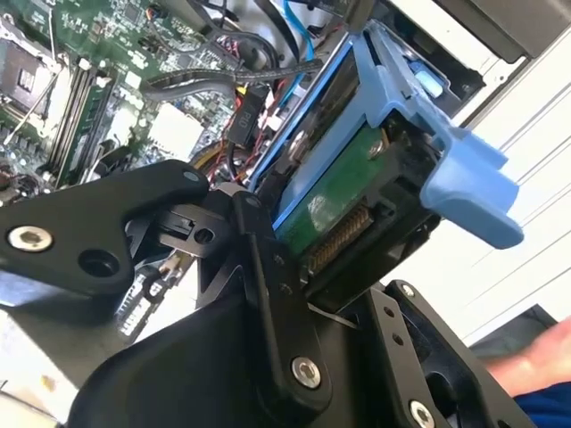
[request] Pixel [445, 238] is how far from the camera? Tell me briefly.
[reply] Along the camera's viewing axis, pixel [445, 238] is 39.4cm out.
[request] distance pixel [445, 238] and pixel [255, 287]
Tell me briefly.
[reply] Straight-line distance, pixel [445, 238] to pixel [255, 287]: 36.5cm.
[request] distance from camera to pixel [397, 225]? Tell me briefly.
[reply] From the lens, pixel [397, 225] is about 8.3cm away.
[request] Does pixel [369, 369] or pixel [72, 81] sit farther from the camera? Tell me briefly.
[reply] Of pixel [369, 369] and pixel [72, 81], the more distant from the viewpoint is pixel [72, 81].
[request] What is the depth value of pixel [255, 287]? Tell me briefly.
[reply] The distance between the lens and pixel [255, 287] is 8.0cm.
[request] What's the camera's distance to pixel [191, 216]? Tell me briefly.
[reply] The z-distance from the camera to pixel [191, 216] is 10.4cm.
[request] What's the distance from my viewpoint to pixel [139, 245]? Tell me briefly.
[reply] Pixel [139, 245] lies at roughly 9.8cm from the camera.
